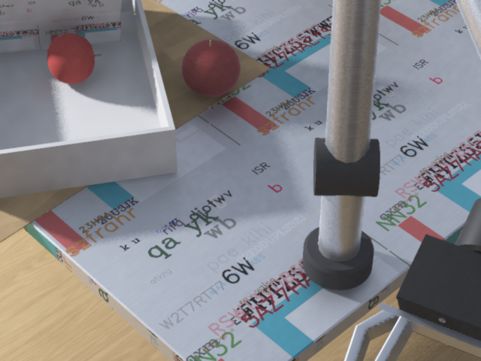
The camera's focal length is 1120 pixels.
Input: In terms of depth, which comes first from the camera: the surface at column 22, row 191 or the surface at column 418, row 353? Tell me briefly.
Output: Going with the surface at column 22, row 191.
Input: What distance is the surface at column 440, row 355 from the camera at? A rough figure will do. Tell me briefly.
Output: 7 ft or so.
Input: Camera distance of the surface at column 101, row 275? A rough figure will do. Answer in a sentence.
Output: The depth is 4 ft.
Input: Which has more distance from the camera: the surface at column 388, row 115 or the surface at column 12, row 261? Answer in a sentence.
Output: The surface at column 12, row 261 sits farther back.
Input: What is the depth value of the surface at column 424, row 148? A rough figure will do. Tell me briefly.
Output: 5 ft.
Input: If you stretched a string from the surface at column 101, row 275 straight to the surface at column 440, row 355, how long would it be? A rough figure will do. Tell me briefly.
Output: About 3 ft apart.
